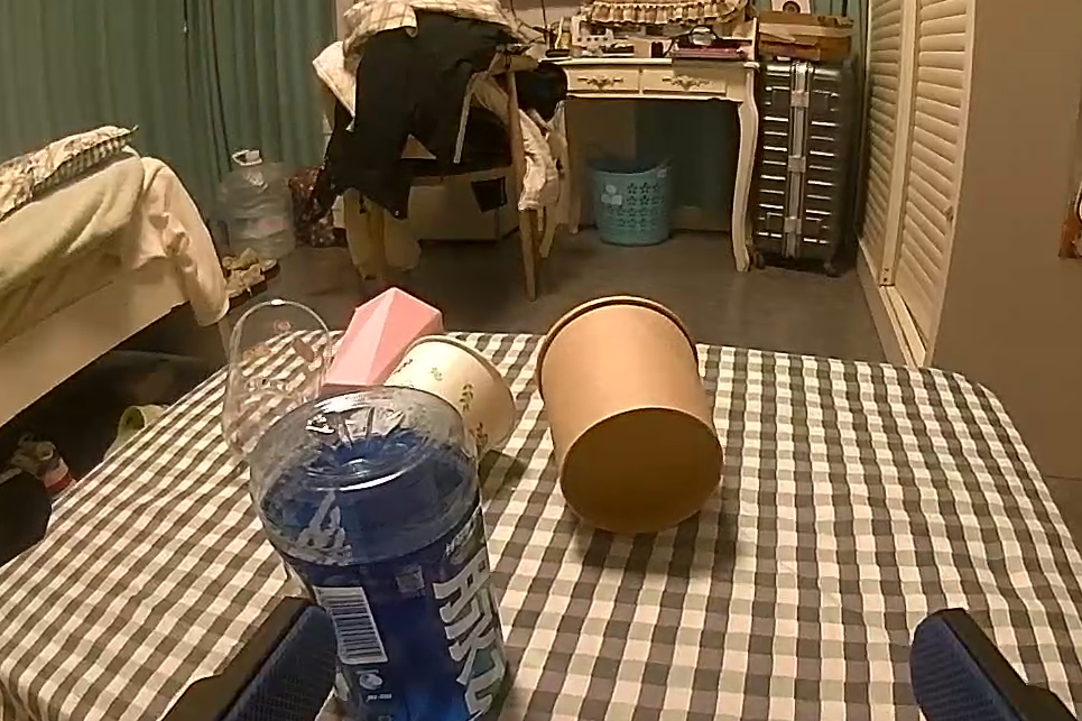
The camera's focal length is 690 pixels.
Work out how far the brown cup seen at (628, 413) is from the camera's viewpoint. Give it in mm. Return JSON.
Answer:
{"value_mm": 286}
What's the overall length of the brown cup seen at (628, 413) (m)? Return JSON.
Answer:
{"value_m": 0.119}
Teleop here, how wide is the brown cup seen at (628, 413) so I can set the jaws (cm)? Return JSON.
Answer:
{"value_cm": 7.3}
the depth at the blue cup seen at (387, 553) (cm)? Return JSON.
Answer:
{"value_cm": 18.0}
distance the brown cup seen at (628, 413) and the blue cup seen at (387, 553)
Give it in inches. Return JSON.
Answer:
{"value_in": 5.1}
